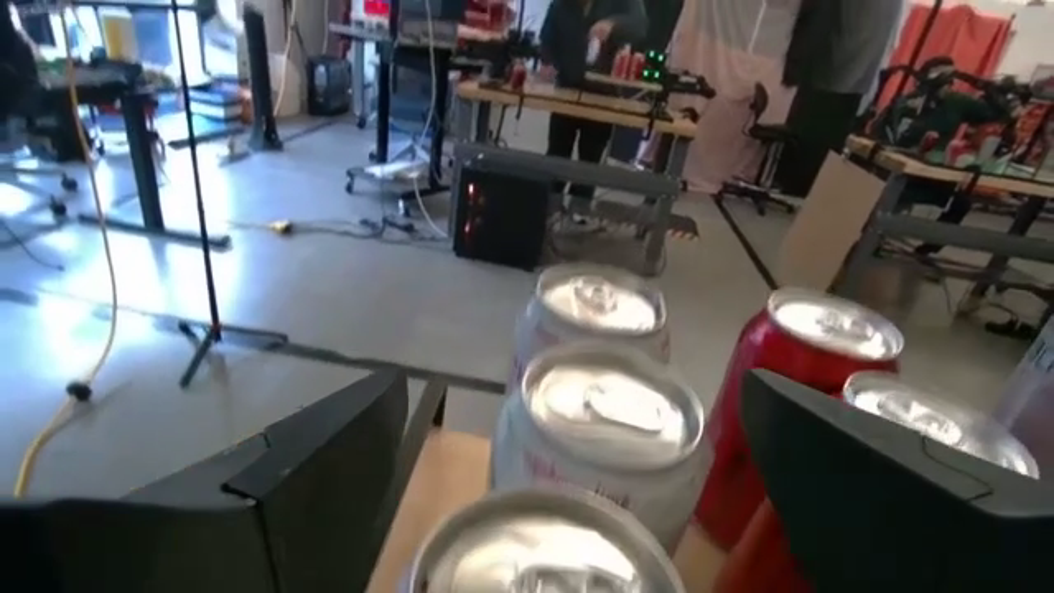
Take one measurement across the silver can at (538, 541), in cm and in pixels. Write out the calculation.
Actual span ≈ 5.1 cm
Edges: (427, 541), (654, 541)
Span in the image = 654 - 427 = 227 px
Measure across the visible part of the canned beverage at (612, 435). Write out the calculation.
Actual span ≈ 6.0 cm
Edges: (507, 399), (703, 467)
Span in the image = √((703 - 507)² + (467 - 399)²) = 207 px
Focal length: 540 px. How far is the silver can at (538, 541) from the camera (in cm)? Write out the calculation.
Distance = focal length × actual span / span in the image = 540 × 5.1 / 227 = 12.1 cm
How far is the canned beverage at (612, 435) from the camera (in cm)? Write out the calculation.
Distance = focal length × actual span / span in the image = 540 × 6.0 / 207 = 15.7 cm
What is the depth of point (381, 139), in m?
3.655
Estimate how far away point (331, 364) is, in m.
1.960
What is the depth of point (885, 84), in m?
3.385
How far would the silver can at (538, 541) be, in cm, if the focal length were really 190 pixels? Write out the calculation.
Distance = focal length × actual span / span in the image = 190 × 5.1 / 227 = 4.3 cm
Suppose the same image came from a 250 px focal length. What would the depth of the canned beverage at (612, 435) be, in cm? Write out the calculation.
Distance = focal length × actual span / span in the image = 250 × 6.0 / 207 = 7.2 cm
